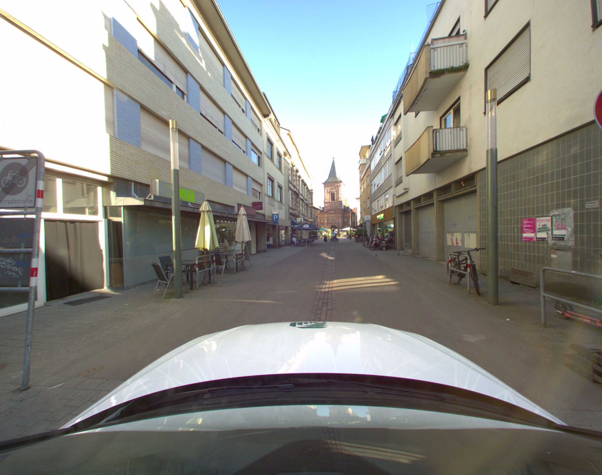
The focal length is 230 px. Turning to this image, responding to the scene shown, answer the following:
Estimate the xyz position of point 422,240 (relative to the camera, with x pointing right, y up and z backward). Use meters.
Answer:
(7.63, -0.30, -14.71)

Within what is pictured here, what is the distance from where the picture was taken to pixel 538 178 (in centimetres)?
571

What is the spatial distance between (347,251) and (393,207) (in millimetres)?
5494

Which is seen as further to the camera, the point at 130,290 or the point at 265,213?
the point at 265,213

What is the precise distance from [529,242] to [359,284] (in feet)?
15.0

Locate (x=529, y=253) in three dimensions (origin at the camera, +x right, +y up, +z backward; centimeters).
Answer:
(602, -47, -604)

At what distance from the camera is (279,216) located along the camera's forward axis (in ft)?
74.6

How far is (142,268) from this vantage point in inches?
284

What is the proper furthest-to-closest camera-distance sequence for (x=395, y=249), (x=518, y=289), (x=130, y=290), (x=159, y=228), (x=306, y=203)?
(x=306, y=203) > (x=395, y=249) > (x=159, y=228) > (x=130, y=290) > (x=518, y=289)

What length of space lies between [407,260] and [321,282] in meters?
7.06

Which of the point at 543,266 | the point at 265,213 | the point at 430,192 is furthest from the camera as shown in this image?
the point at 265,213

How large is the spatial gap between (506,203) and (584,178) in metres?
2.18

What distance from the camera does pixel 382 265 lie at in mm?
10575

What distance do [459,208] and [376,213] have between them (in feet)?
56.8

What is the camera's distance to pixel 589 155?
453 centimetres

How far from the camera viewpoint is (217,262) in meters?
8.70

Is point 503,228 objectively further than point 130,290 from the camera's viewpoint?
Yes

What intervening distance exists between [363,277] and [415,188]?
9074 mm

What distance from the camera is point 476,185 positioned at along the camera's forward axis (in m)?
8.23

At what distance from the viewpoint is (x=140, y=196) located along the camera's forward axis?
737 centimetres

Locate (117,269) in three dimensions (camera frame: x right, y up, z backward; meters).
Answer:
(-5.53, -0.98, -6.65)

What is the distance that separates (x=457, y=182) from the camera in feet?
31.9

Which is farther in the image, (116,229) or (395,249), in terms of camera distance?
(395,249)
